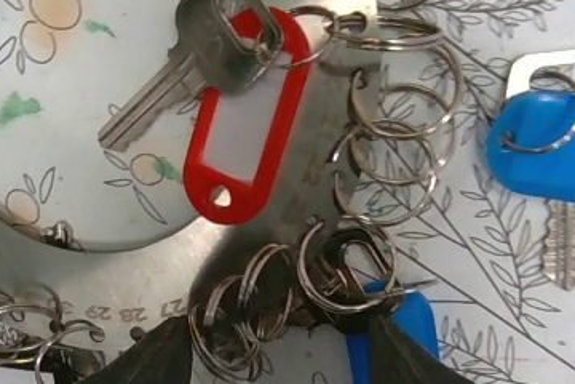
Query: If a cloth were dragged sideways across the view toward the left, which would be the final one it met, the blue-tagged key at x=561, y=146 or the red-tagged key at x=241, y=132? Format: JSON
Result: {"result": "the red-tagged key"}
Query: Camera's-eye view: which sideways move, right or left, would risk hitting the blue-tagged key at x=561, y=146? Format: JSON
Result: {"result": "right"}
